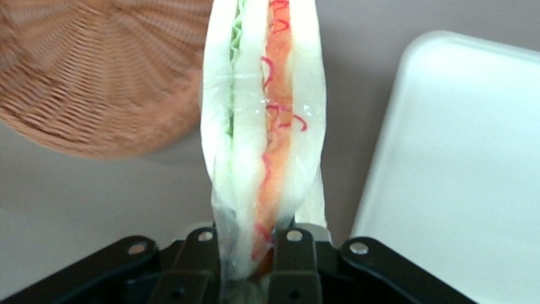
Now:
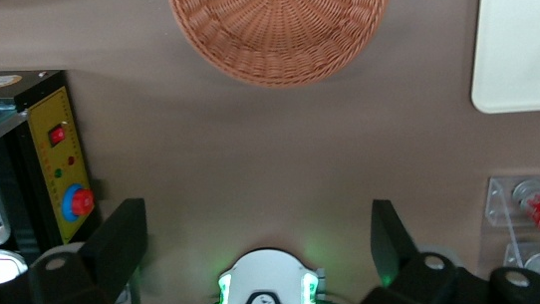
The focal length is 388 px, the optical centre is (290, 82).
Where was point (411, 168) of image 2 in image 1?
out of view
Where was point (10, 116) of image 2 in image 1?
out of view
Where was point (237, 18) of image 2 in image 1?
[40, 36]
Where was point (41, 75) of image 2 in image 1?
out of view
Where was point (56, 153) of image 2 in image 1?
out of view
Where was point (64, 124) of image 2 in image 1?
out of view
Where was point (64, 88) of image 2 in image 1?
out of view
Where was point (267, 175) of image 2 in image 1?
[51, 261]
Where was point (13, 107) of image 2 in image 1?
out of view
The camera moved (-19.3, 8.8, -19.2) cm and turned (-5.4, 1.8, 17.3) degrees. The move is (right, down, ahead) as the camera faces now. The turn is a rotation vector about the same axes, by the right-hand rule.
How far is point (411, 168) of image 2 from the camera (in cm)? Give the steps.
In image 1: out of view, so can't triangulate
Estimated depth ≈ 66.0 cm
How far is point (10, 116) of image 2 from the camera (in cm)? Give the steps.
In image 1: out of view, so can't triangulate
Estimated depth ≈ 48.5 cm
